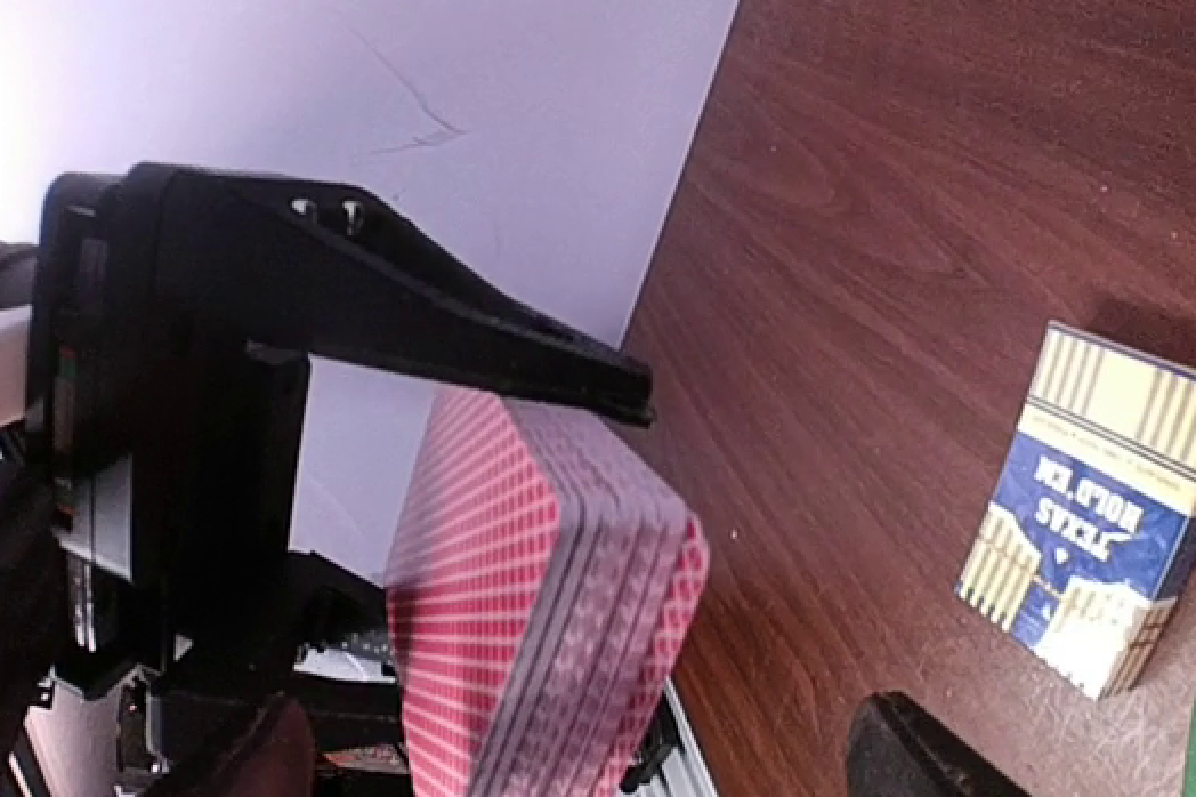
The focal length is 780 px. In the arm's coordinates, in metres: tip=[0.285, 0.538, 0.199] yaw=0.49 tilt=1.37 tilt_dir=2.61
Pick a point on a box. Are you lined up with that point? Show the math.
Box: at (1114, 476)
Where the gripper would land if lowered straight down: (578, 750)
Offset right in the image ≈ -0.003 m
Offset up in the image ≈ 0.055 m
Image right, in the arm's axes = (cos(yaw), sin(yaw)) = (cos(0.49), sin(0.49)) = (0.882, 0.471)
Image up, in the arm's axes = (-sin(yaw), cos(yaw)) = (-0.471, 0.882)
Move = offset right × image right + offset up × image up = -0.003 × (0.882, 0.471) + 0.055 × (-0.471, 0.882) = (-0.029, 0.047) m
Goal = tip + move = (0.285, 0.538) + (-0.029, 0.047) = (0.256, 0.585) m
Length of the move = √((-0.029)² + 0.047²) = 0.055 m
Lined up (within 0.02 m)? 0.055 ≥ 0.02, so no
